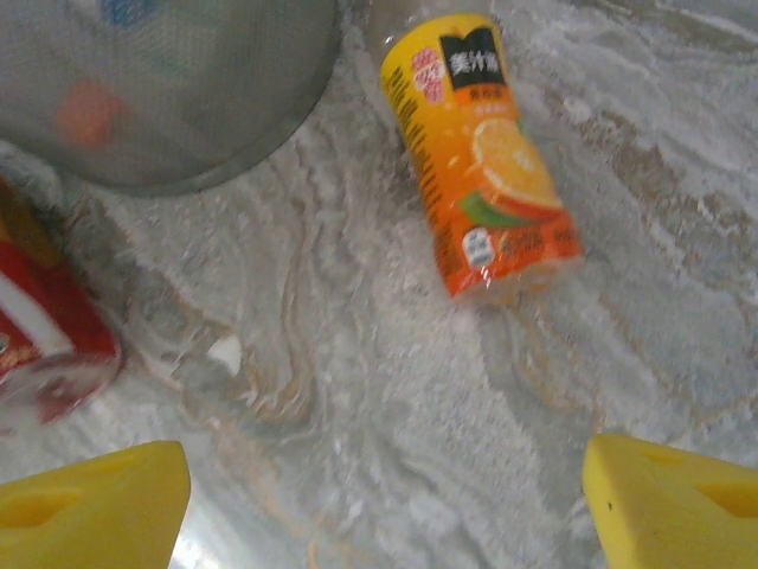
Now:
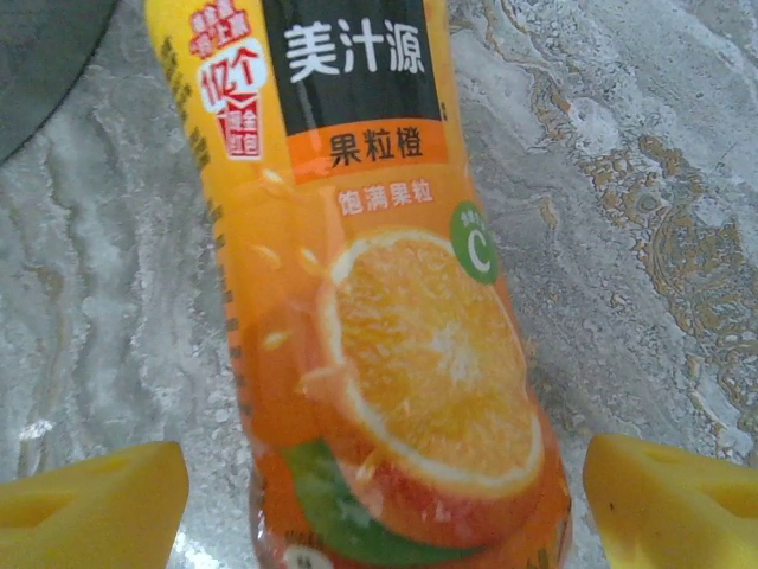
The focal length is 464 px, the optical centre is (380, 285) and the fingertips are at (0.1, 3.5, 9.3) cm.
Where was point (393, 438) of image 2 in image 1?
[504, 186]
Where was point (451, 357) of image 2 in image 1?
[522, 161]
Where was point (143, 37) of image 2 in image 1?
[344, 88]
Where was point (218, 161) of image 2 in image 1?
[422, 106]
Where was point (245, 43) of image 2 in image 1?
[436, 61]
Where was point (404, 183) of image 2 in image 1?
[497, 105]
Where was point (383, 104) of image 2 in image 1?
[487, 79]
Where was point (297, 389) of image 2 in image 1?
[465, 175]
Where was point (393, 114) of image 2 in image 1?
[490, 82]
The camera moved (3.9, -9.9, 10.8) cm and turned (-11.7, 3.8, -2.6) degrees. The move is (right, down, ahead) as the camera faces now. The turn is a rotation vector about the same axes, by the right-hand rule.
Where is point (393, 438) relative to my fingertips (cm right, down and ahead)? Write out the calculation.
In image 1: (504, 186)
Lens distortion: small
With the camera's turn undone = (504, 186) rotated by (11.7, -3.8, 2.6) degrees = (485, 89)
Shift in y = 89 - 438 = -349 px
Pixels from centre = 89 - 285 = -196 px
Depth = (focal length × move down - pixels from centre × move ahead) / shift = (464 × (-9.9) - (-196) × 10.8) / (-349) = (-4593.6 - (-2116.8)) / (-349) = -2476.8 / (-349) = 7.1 cm
Right of the camera = (x - centre x) × depth / focal length = (393 - 380) × 7.1 / 464 = 0.2 cm
Down from the camera = (y - centre y) × depth / focal length = (438 - 285) × 7.1 / 464 = 2.3 cm
Offset = (right, down, depth) - fingertips = (0.2, 2.3, 7.1) - (0.1, 3.5, 9.3) = (0.1, -1.2, -2.2) cm
Would the fingertips close on that exact spot? no
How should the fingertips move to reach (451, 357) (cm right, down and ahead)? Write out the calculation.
In image 1: (522, 161)
Lens distortion: small
With the camera's turn undone = (522, 161) rotated by (11.7, -3.8, 2.6) degrees = (507, 62)
Shift in y = 62 - 357 = -295 px
Pixels from centre = 62 - 285 = -223 px
Depth = (focal length × move down - pixels from centre × move ahead) / shift = (464 × (-9.9) - (-223) × 10.8) / (-295) = (-4593.6 - (-2408.4)) / (-295) = -2185.2 / (-295) = 7.4 cm
Right of the camera = (x - centre x) × depth / focal length = (451 - 380) × 7.4 / 464 = 1.1 cm
Down from the camera = (y - centre y) × depth / focal length = (357 - 285) × 7.4 / 464 = 1.1 cm
Offset = (right, down, depth) - fingertips = (1.1, 1.1, 7.4) - (0.1, 3.5, 9.3) = (1.0, -2.4, -1.9) cm
Would the fingertips close on that exact spot? no
